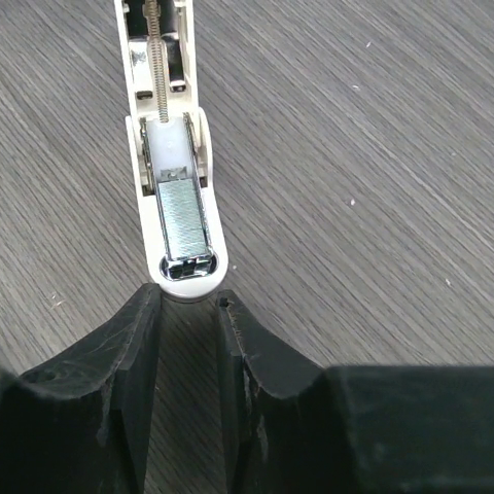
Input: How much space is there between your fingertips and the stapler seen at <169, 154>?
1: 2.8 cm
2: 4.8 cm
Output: 2
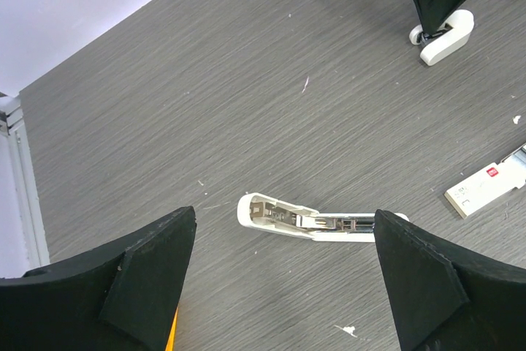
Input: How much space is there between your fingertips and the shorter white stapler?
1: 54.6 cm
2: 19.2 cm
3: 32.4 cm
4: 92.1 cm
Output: 3
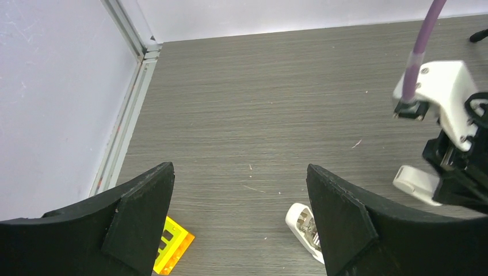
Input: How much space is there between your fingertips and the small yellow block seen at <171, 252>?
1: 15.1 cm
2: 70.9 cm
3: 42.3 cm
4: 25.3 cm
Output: 4
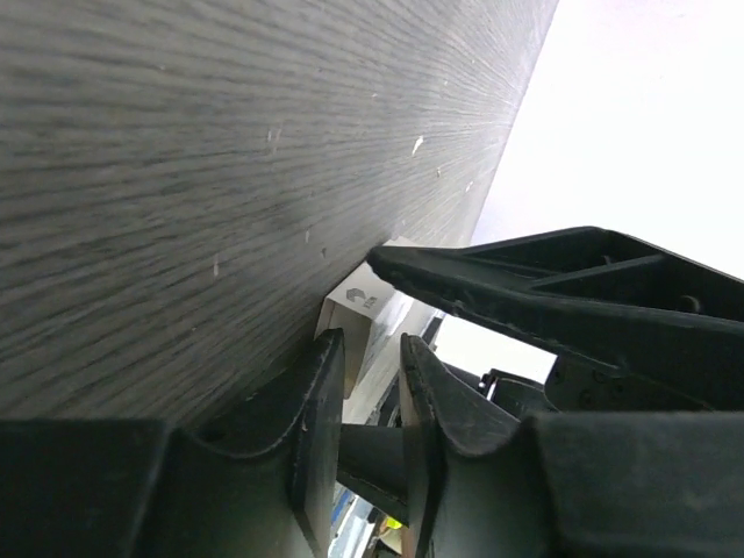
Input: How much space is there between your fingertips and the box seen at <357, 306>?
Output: 1.2 cm
